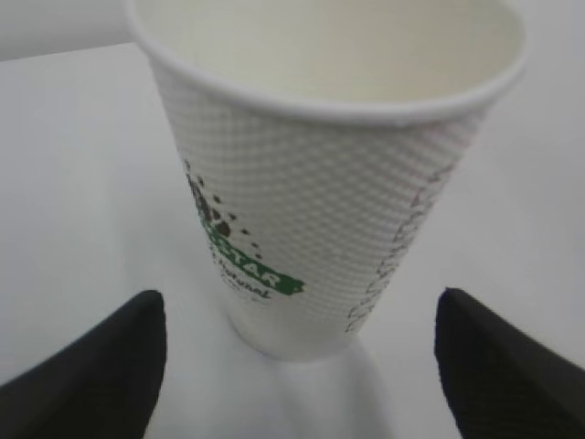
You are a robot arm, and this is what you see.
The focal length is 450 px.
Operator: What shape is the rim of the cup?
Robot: Round.
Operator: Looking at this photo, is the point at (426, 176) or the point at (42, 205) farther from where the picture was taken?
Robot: The point at (42, 205)
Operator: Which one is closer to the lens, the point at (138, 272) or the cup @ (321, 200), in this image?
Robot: The cup @ (321, 200)
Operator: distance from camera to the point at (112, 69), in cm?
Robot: Approximately 29.6 centimeters
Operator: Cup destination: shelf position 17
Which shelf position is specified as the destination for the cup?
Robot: The specified destination is shelf position 17.
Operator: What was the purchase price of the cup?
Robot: The photo cannot show that.
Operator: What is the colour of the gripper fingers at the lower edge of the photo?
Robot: The gripper fingers are black.
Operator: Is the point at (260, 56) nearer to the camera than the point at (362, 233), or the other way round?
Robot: The point at (362, 233)
